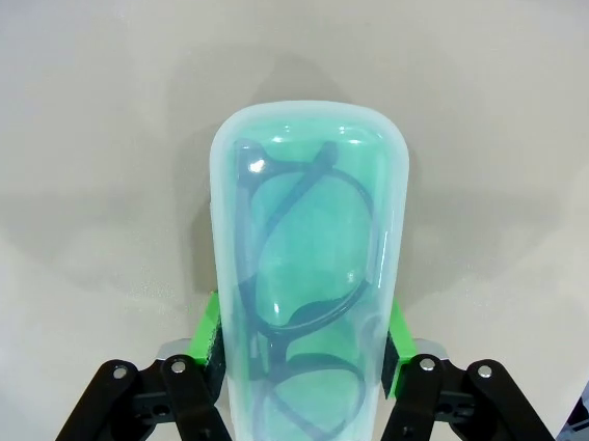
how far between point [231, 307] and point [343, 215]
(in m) I'd say 0.048 metres.
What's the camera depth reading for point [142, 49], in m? 0.125 metres or so.
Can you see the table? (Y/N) Y
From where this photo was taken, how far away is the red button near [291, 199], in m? I can't find the red button in this picture.
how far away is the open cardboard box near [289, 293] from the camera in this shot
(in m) I'd need a view that shows the open cardboard box, and this one doesn't.
